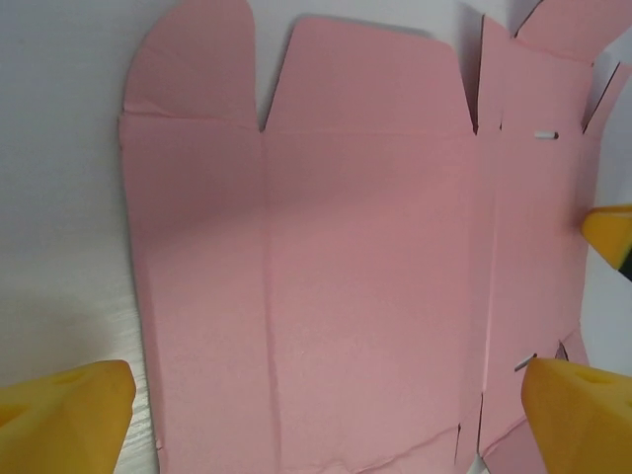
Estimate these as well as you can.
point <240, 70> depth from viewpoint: 4.3 inches.
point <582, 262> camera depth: 11.2 inches.
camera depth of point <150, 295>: 4.1 inches.
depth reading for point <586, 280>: 11.6 inches.
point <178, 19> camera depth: 3.9 inches.
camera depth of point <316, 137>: 5.1 inches.
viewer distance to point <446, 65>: 6.4 inches.
